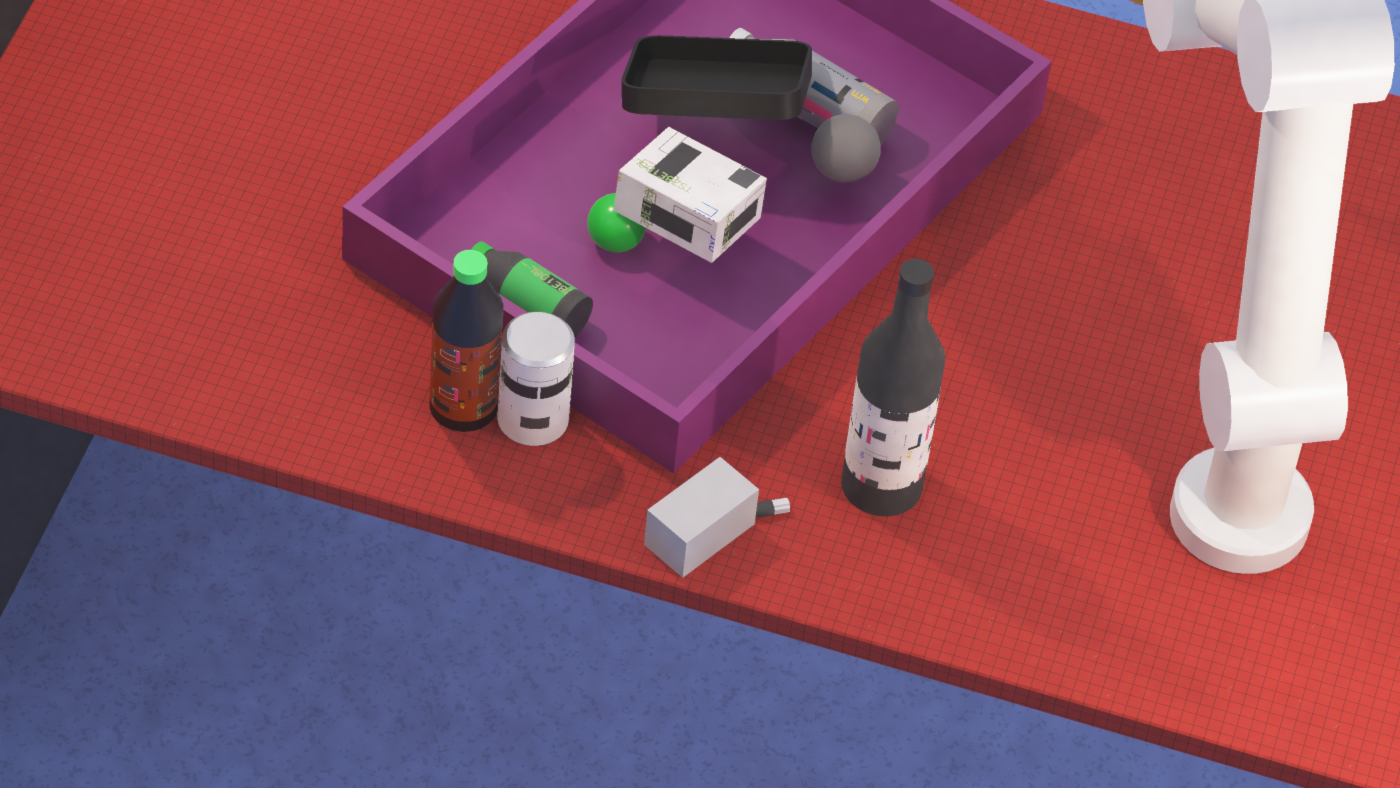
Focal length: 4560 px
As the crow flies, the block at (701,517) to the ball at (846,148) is 0.45 meters.
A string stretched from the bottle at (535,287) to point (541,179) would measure 0.19 meters.
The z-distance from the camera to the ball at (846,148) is 4.37 meters.
